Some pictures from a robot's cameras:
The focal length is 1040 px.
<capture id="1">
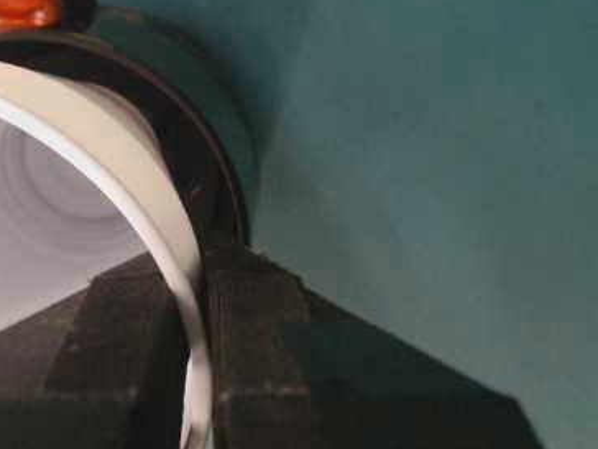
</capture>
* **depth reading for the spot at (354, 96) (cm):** 23.1
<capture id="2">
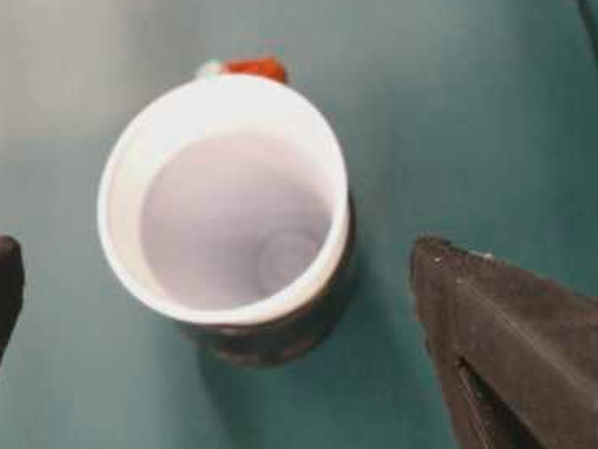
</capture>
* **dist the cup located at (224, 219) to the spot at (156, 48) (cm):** 10.2
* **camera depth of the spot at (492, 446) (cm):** 10.4
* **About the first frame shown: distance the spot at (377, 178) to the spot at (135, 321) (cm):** 15.3
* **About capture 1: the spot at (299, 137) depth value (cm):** 23.4
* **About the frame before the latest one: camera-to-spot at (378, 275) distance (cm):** 24.3
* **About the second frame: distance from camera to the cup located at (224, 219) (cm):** 36.7
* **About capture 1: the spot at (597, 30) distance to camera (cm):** 22.8
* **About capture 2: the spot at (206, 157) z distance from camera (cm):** 34.5
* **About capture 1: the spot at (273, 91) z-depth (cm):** 23.1
